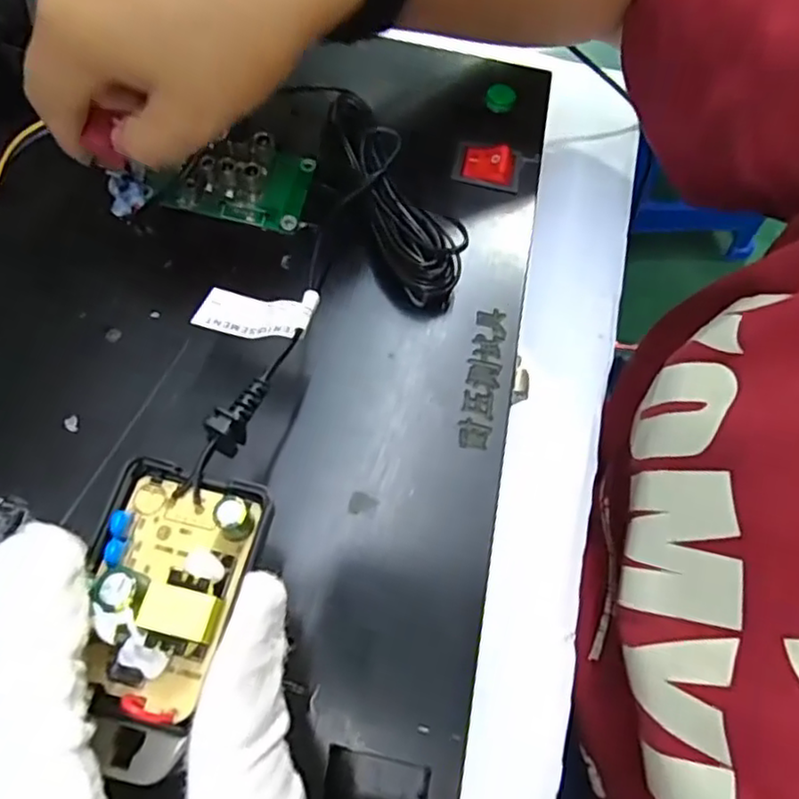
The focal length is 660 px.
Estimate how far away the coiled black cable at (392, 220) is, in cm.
28.3
